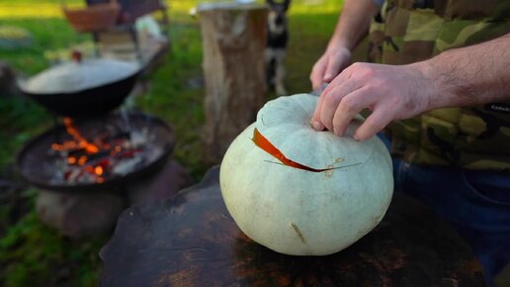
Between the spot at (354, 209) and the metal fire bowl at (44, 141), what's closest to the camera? The spot at (354, 209).
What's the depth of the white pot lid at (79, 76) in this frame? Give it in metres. Roughly 1.76 metres.
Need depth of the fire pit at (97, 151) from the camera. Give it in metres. Roughly 1.86 metres.
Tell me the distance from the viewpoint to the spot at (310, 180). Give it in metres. Roughly 1.00 metres.
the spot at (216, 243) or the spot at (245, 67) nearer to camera The spot at (216, 243).
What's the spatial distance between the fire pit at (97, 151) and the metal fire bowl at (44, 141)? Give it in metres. Roughly 0.20 metres.
